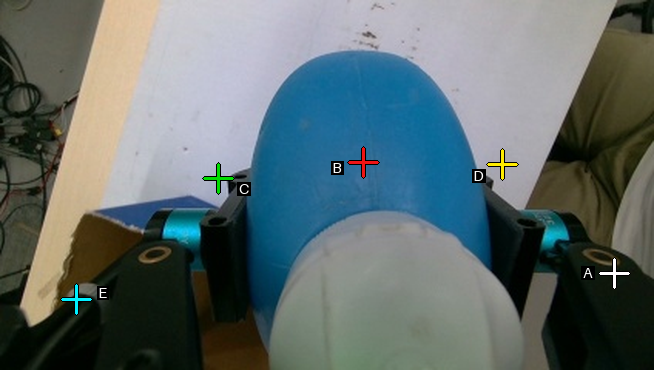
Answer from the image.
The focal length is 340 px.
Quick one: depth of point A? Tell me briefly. Roughly 66 millimeters.
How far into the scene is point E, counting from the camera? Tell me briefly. About 66 millimeters from the camera.
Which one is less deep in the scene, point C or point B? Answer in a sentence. Point B is closest.
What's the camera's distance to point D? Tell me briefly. 375 millimeters, roughly.
